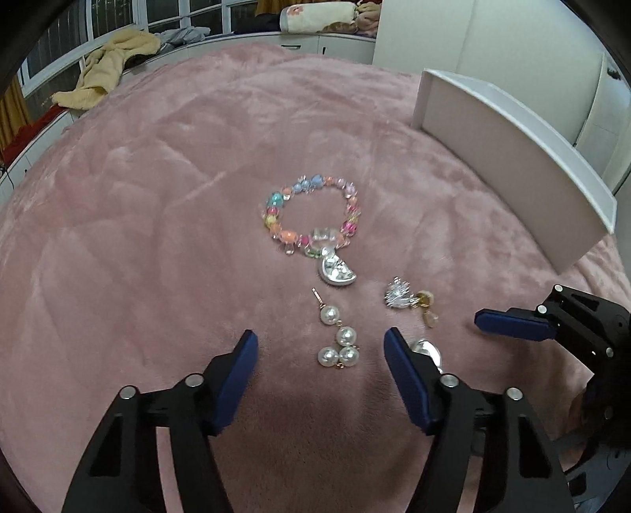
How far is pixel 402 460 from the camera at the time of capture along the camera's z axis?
0.328ft

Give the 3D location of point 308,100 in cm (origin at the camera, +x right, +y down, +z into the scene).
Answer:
(-1.3, -23.6, 27.3)

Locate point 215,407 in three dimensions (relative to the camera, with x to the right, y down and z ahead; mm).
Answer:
(-34, 44, 65)

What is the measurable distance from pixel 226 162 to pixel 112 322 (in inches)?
6.45

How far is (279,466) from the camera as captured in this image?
0.096m

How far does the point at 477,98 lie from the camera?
0.554ft

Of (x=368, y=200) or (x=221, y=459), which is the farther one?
(x=368, y=200)

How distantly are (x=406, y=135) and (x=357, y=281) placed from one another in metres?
0.219

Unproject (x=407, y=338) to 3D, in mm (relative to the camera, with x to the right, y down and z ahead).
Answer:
(55, 41, 138)

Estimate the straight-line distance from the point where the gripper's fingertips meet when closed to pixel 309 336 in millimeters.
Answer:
6

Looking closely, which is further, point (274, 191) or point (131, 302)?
point (274, 191)

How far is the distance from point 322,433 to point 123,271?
16.5 centimetres

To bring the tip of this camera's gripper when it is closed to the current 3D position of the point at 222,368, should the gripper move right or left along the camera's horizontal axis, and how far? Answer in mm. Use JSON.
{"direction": "left", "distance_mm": 37}

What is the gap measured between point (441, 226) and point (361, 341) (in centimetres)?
12.1

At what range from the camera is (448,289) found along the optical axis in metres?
0.155

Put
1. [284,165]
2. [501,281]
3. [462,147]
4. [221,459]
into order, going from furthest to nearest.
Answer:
[462,147] > [284,165] > [501,281] > [221,459]

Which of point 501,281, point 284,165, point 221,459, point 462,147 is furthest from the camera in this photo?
point 462,147

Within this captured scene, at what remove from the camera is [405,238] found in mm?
173

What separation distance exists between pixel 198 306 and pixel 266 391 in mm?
63

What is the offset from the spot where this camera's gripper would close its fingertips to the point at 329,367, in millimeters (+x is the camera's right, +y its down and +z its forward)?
(7, 18, -5)

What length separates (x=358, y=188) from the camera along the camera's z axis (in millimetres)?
192

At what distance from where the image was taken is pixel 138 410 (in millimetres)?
53

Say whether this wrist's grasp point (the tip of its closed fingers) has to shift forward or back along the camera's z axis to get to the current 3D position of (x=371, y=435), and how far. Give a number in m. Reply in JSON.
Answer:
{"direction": "back", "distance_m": 0.022}

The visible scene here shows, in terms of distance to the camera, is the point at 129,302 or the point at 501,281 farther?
the point at 501,281

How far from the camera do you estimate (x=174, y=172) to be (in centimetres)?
17.7

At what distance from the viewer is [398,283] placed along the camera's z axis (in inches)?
6.07

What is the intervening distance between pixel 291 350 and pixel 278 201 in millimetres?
108
